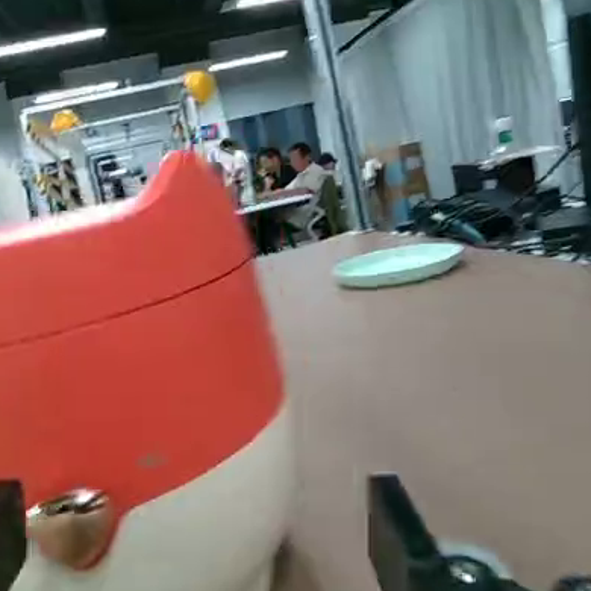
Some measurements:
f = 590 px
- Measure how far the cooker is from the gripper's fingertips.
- 0.052 meters
